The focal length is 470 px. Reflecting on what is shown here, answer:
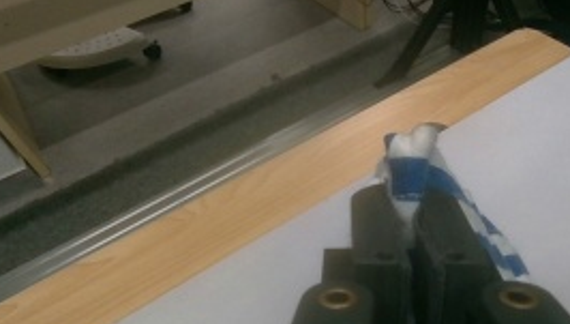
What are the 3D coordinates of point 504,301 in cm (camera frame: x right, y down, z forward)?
(3.4, 2.2, 6.7)

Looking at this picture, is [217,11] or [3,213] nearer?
[3,213]

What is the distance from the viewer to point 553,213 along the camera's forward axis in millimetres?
373

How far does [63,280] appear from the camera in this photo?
17.35 inches

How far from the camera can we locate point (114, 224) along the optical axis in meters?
1.27

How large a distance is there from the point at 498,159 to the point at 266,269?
241 mm

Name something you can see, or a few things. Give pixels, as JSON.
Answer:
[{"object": "striped cloth", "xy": [412, 162]}]

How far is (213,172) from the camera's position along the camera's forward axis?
4.414 ft

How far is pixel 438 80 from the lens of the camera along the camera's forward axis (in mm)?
553

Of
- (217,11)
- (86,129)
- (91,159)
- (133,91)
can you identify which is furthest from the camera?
(217,11)

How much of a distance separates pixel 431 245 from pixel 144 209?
1275 mm

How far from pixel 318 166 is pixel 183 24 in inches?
62.61

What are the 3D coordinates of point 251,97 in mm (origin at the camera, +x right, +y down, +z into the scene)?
(-100, -205, 1553)

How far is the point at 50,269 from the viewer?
47.16 inches

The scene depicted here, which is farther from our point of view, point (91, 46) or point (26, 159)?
point (91, 46)

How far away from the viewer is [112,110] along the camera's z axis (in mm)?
1610

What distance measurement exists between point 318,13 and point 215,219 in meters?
1.53

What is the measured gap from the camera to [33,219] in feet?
4.38
